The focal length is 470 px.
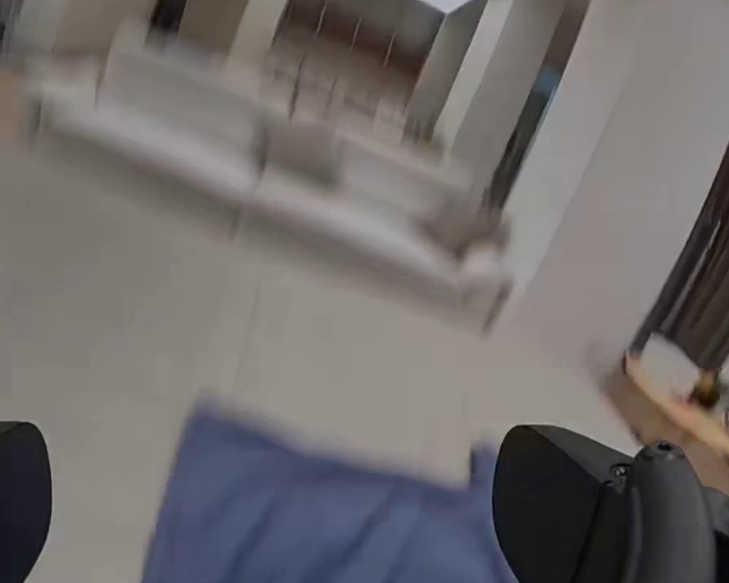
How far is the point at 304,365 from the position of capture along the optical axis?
117.9cm

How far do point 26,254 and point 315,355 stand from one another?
0.843 metres

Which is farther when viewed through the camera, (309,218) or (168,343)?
(309,218)

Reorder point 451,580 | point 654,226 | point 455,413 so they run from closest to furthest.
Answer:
point 451,580
point 455,413
point 654,226

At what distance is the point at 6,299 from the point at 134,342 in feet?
0.987

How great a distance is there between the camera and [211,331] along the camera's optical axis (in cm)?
113.5

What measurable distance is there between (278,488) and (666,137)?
2266 millimetres

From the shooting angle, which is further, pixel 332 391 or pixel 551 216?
pixel 551 216

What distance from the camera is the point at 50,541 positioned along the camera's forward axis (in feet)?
1.361

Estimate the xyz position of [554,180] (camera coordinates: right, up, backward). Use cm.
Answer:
(97.4, 51.8, -220.7)

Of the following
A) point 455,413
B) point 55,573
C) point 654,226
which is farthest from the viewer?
point 654,226

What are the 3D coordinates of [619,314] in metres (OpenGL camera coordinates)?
(1.296, -0.156, -2.184)

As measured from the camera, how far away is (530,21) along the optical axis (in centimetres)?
311.0

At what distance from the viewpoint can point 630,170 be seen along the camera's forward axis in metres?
1.958

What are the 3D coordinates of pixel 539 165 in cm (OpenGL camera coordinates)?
(97.1, 64.4, -237.8)

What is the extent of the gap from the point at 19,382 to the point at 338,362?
82.8 centimetres

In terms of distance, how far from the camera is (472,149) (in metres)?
3.851

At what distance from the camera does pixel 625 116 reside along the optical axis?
6.151ft

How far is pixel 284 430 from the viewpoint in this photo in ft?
2.815

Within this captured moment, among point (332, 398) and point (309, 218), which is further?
point (309, 218)

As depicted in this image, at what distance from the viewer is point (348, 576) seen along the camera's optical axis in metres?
0.587

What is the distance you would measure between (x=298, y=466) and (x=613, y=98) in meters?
2.008

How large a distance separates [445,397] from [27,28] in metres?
5.307
